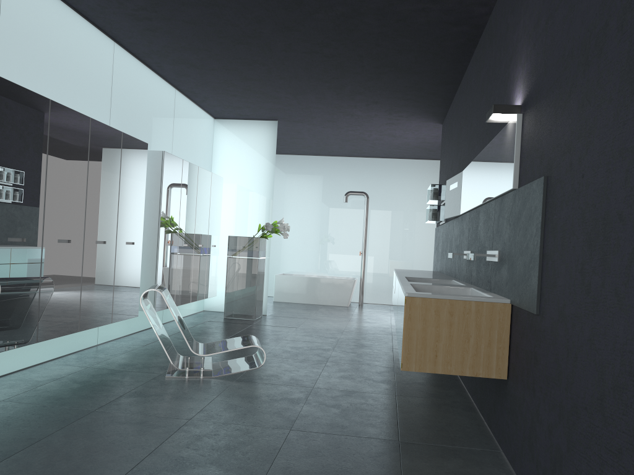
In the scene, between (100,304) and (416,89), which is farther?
(416,89)

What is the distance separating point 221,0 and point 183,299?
182 inches

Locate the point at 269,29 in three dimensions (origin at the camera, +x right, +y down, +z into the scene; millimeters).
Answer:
(-533, -2473, 6178)

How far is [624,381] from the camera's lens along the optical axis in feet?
6.62

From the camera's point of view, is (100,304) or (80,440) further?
(100,304)

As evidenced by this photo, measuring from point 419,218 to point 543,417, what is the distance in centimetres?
1128

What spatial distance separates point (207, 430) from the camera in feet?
13.1

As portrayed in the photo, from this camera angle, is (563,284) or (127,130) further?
(127,130)

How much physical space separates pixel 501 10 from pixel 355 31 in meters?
1.73

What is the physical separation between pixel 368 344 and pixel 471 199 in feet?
9.98

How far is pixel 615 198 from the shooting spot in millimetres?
2198

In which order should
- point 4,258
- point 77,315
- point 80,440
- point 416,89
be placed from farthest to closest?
1. point 416,89
2. point 77,315
3. point 4,258
4. point 80,440

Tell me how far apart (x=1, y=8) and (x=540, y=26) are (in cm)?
447

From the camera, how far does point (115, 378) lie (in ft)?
17.3

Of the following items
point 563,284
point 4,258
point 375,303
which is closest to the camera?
point 563,284

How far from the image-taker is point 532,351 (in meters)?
3.27

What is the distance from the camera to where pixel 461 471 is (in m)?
3.49

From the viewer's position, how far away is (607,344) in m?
2.19

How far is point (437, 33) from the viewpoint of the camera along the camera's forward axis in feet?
19.7

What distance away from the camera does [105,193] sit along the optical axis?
602 centimetres

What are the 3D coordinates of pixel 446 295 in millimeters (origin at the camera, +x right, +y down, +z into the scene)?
(916, 329, 3876)

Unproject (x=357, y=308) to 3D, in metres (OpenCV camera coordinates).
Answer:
(0.95, 1.38, 12.89)

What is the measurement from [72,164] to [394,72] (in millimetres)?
4263
